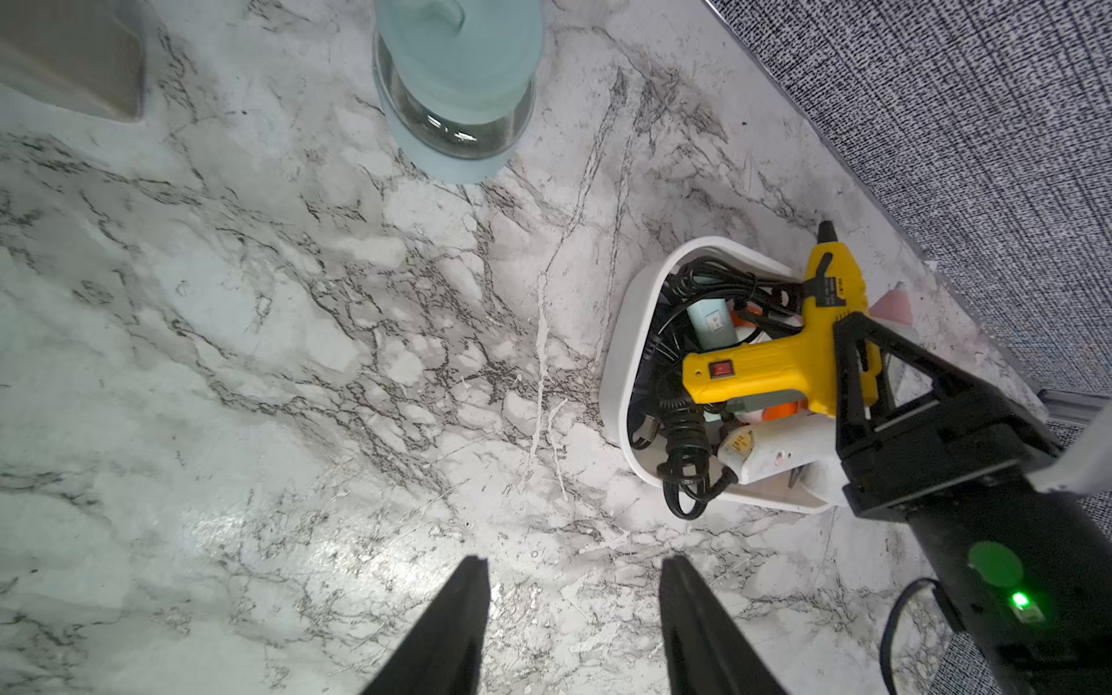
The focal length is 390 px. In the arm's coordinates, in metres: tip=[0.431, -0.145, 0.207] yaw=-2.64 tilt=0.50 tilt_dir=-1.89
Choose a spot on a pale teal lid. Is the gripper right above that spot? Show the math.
Pale teal lid: pixel (465, 47)
Where the gripper would land: (465, 393)
Error right in the image ≈ -0.008 m
Error up in the image ≈ 0.154 m
Image right, in the arm's axes = (cos(yaw), sin(yaw)) = (cos(-2.64), sin(-2.64)) = (-0.877, -0.481)
Image up, in the arm's axes = (-sin(yaw), cos(yaw)) = (0.481, -0.877)
Move = error right · image right + error up · image up = -0.008 · (-0.877, -0.481) + 0.154 · (0.481, -0.877) = (0.081, -0.131) m
Target = tip + move = (0.431, -0.145) + (0.081, -0.131) = (0.512, -0.276) m
Length of the move = √(0.081² + (-0.131)²) = 0.154 m
Lined up (within 0.02 m)? 0.154 ≥ 0.02, so no
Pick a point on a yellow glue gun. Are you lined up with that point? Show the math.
Yellow glue gun: pixel (785, 363)
Where the gripper would land: (465, 393)
Error right in the image ≈ 0.176 m
Error up in the image ≈ 0.026 m
Image right, in the arm's axes = (cos(yaw), sin(yaw)) = (cos(-2.64), sin(-2.64)) = (-0.877, -0.481)
Image up, in the arm's axes = (-sin(yaw), cos(yaw)) = (0.481, -0.877)
Move = error right · image right + error up · image up = 0.176 · (-0.877, -0.481) + 0.026 · (0.481, -0.877) = (-0.142, -0.107) m
Target = tip + move = (0.431, -0.145) + (-0.142, -0.107) = (0.289, -0.252) m
Length of the move = √((-0.142)² + (-0.107)²) = 0.178 m
Lined up (within 0.02 m)? 0.178 ≥ 0.02, so no
